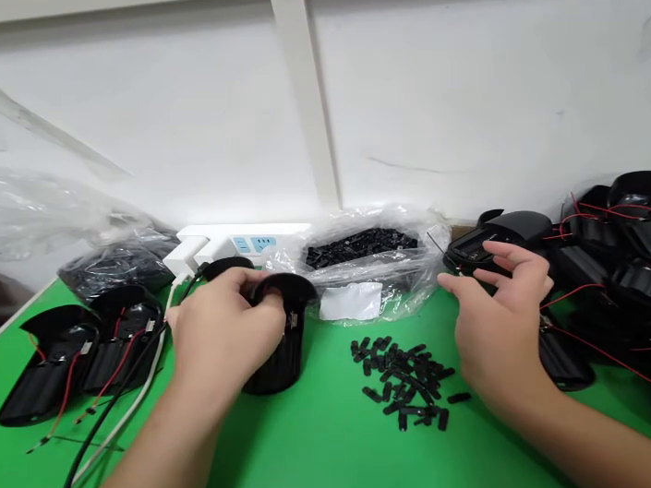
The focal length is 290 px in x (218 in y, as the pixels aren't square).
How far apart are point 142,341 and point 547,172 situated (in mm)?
521

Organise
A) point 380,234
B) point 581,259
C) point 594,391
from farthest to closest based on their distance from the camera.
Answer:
point 380,234, point 581,259, point 594,391

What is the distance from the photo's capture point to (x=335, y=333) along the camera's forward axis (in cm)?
30.1

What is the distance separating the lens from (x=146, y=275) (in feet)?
1.201

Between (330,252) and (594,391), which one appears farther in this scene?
(330,252)

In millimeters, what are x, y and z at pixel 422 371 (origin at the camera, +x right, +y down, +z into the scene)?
(91, 158, 253)

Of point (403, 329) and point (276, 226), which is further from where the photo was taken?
point (276, 226)

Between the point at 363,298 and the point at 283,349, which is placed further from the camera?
the point at 363,298

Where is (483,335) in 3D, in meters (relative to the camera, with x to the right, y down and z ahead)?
(0.098, 0.075, 0.167)

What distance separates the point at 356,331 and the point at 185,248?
0.252m

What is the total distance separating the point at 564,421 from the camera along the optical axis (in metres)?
0.140

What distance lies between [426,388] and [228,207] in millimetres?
356

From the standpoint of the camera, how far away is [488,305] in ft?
0.588

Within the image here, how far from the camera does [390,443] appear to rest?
8.23 inches

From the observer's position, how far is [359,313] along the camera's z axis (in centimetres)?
31.2

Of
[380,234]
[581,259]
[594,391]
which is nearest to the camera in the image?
[594,391]

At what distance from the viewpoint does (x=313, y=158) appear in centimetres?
32.5

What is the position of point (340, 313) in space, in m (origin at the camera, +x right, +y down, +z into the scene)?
(0.017, 0.104, 0.316)

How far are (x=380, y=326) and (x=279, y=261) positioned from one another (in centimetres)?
14.0

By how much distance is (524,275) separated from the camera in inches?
7.92

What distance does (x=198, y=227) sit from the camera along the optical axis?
0.424m

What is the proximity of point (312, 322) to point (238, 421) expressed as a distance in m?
0.130

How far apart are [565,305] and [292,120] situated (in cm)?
35.7
